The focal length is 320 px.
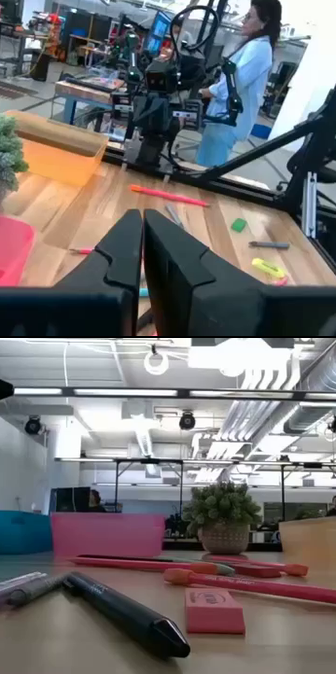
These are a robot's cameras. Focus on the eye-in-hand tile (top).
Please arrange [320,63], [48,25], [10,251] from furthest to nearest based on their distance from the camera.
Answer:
[48,25]
[320,63]
[10,251]

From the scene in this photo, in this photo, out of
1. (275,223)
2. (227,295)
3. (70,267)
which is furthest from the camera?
(275,223)

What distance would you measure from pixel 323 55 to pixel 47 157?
12.013ft

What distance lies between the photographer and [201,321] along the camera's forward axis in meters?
0.060

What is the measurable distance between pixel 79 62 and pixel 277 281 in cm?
511.7

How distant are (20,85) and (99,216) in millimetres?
5163

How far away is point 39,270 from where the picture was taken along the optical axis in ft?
1.220

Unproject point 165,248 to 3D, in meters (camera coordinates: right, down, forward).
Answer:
(-0.001, 0.020, 0.078)

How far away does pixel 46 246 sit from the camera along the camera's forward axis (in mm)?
416

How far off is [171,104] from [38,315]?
63.5cm

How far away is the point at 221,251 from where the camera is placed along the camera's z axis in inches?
21.75

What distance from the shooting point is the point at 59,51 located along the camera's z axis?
491.5 centimetres

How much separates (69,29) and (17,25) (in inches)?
33.46

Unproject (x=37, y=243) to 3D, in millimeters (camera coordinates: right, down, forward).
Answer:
(-181, 106, 414)

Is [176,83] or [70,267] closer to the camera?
[70,267]

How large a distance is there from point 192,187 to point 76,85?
1.358 metres

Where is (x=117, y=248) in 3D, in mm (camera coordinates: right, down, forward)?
(-12, 19, 73)

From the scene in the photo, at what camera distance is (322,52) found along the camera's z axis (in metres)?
3.570

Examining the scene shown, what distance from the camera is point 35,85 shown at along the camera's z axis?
16.621 feet

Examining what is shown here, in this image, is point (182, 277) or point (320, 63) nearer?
point (182, 277)

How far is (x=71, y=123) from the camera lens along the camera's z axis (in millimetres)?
1946

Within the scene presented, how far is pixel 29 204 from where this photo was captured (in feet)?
1.636

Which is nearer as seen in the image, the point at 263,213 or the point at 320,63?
the point at 263,213
